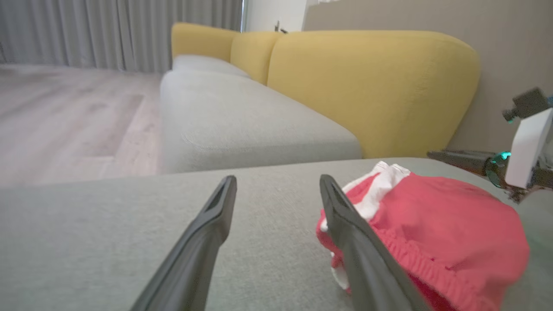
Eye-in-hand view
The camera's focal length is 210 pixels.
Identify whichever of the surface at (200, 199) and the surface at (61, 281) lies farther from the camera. The surface at (200, 199).
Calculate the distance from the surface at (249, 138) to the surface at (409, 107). 47.6 cm.
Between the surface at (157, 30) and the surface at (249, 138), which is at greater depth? The surface at (157, 30).
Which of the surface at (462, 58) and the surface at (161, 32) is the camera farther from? The surface at (161, 32).
